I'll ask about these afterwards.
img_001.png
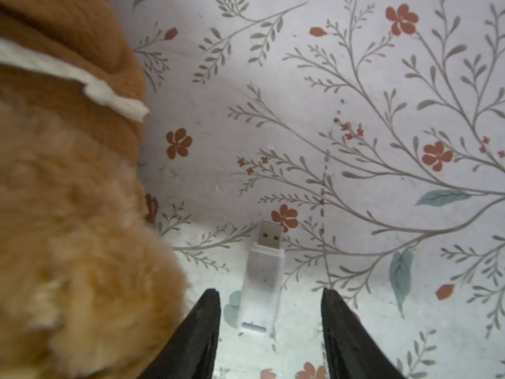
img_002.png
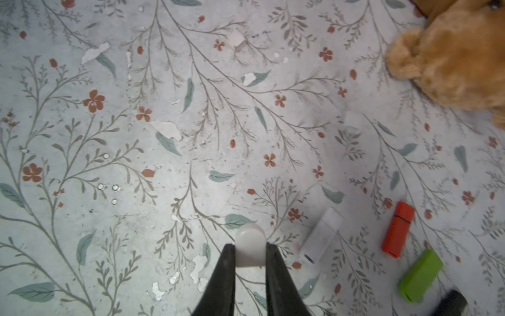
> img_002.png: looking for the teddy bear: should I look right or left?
right
